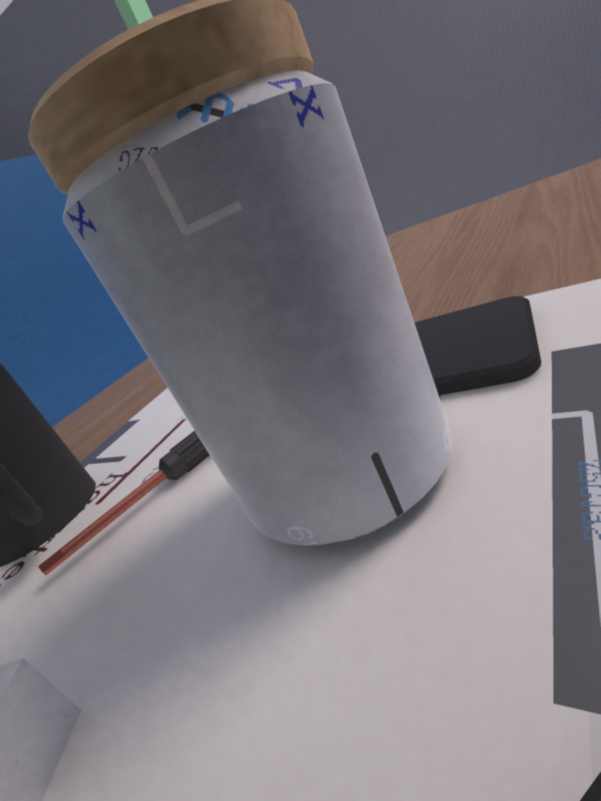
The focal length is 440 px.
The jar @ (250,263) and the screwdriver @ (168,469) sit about 5.8 inches from each other.
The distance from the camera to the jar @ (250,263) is 3.8 inches.
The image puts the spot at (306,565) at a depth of 5.4 inches.
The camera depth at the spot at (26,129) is 124.8 inches.
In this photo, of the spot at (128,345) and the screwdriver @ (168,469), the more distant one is the spot at (128,345).
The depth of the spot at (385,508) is 5.0 inches.
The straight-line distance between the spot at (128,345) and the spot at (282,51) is 26.2 inches.
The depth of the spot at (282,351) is 4.1 inches.
